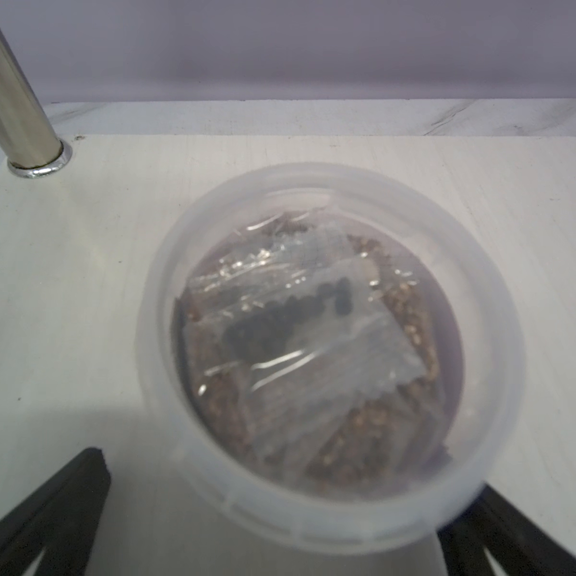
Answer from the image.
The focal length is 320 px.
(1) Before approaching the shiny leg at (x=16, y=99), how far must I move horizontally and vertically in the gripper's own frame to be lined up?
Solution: left: 11.2 centimeters, then up: 9.1 centimeters
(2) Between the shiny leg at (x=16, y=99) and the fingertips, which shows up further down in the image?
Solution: the fingertips
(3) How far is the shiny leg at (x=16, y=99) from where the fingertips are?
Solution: 17.6 centimeters
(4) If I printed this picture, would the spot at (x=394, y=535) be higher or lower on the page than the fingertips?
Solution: lower
